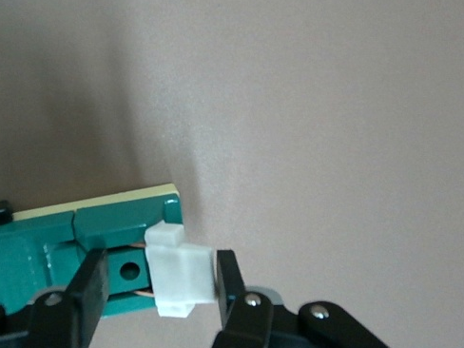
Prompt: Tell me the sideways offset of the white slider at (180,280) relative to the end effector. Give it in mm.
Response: right: 10 mm

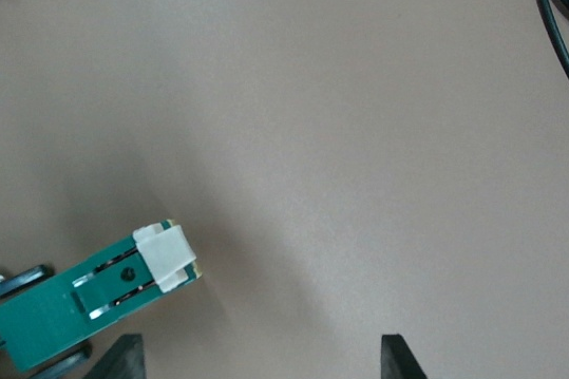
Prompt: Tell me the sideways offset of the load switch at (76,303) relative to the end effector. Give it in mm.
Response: left: 116 mm

